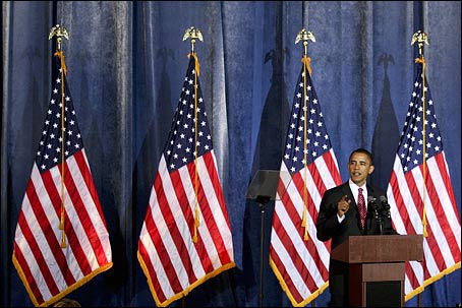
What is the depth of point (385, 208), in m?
10.45
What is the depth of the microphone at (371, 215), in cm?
1107.0
